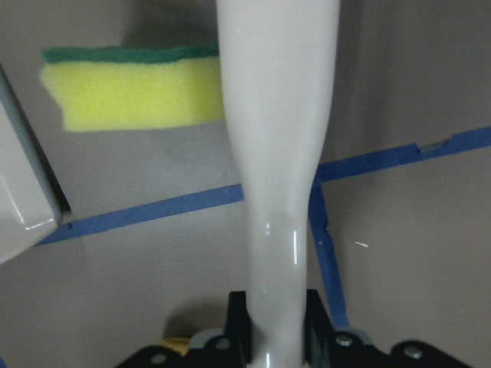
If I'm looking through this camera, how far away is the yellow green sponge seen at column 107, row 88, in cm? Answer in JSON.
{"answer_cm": 14.4}
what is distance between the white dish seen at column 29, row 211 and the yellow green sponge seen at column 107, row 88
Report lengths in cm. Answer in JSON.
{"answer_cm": 9.9}
